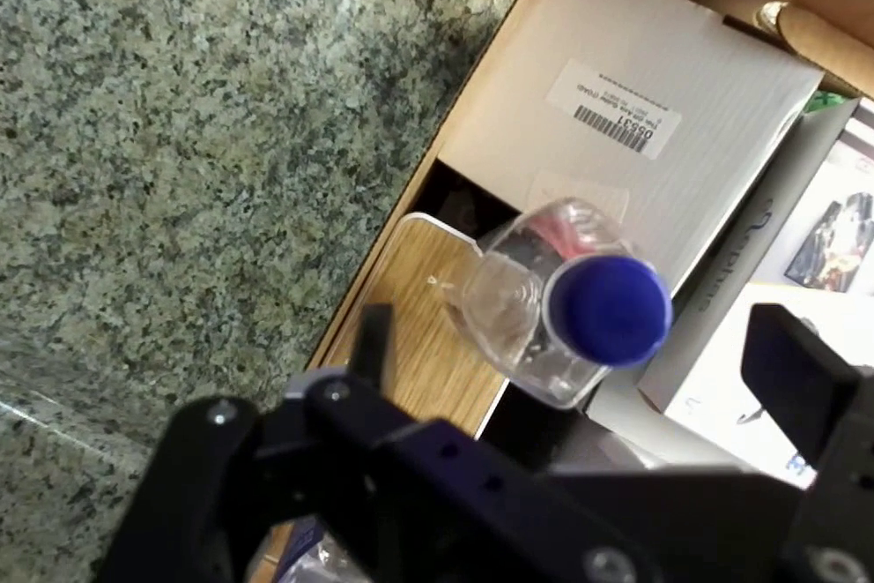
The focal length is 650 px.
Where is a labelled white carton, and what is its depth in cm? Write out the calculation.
Position in the image: (635, 63)
Opposite edges: (510, 41), (746, 190)
Apparent size = √((746 − 510)² + (190 − 41)²) = 279 px
Real size ≈ 14.7 cm
Depth = focal length × real size / apparent size = 650 × 14.7 / 279 = 34.2 cm
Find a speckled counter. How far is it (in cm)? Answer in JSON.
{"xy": [107, 123], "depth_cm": 49.1}
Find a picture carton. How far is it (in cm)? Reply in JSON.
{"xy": [855, 273], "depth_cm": 30.5}
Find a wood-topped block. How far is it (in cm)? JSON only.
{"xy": [431, 309], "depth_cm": 34.6}
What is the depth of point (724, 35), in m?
0.325
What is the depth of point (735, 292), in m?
0.310
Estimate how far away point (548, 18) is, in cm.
35.2
